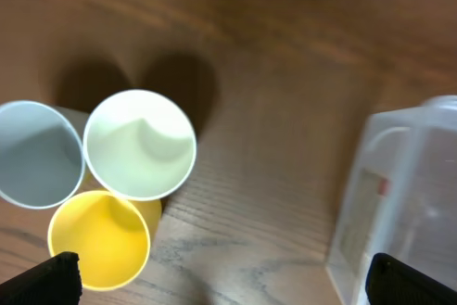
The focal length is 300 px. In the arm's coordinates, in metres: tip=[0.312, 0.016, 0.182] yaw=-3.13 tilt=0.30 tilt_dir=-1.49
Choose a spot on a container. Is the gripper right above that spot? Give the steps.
Container: at (427, 209)
Where the gripper would land: (222, 168)
Offset right in the picture ≈ 0.198 m
Offset up in the picture ≈ -0.036 m
Picture right, in the arm's axes = (cos(yaw), sin(yaw)) = (cos(-3.13), sin(-3.13)) = (-1.000, -0.012)
Picture up, in the arm's axes = (-sin(yaw), cos(yaw)) = (0.012, -1.000)
Move = offset right × picture right + offset up × picture up = 0.198 × (-1.000, -0.012) + (-0.036) × (0.012, -1.000) = (-0.198, 0.034) m
New position = tip + move = (0.312, 0.016) + (-0.198, 0.034) = (0.114, 0.050) m
Distance to move = √((-0.198)² + 0.034²) = 0.201 m
Lined up (within 0.02 m)? 0.201 ≥ 0.02, so no
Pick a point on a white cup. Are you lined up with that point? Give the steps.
White cup: at (139, 139)
Where the gripper would land: (222, 168)
Offset right in the picture ≈ -0.078 m
Offset up in the picture ≈ 0.028 m
Picture right, in the arm's axes = (cos(yaw), sin(yaw)) = (cos(-3.13), sin(-3.13)) = (-1.000, -0.012)
Picture up, in the arm's axes = (-sin(yaw), cos(yaw)) = (0.012, -1.000)
Move = offset right × picture right + offset up × picture up = -0.078 × (-1.000, -0.012) + 0.028 × (0.012, -1.000) = (0.078, -0.027) m
New position = tip + move = (0.312, 0.016) + (0.078, -0.027) = (0.390, -0.011) m
Distance to move = √(0.078² + (-0.027)²) = 0.083 m
Lined up (within 0.02 m)? 0.083 ≥ 0.02, so no
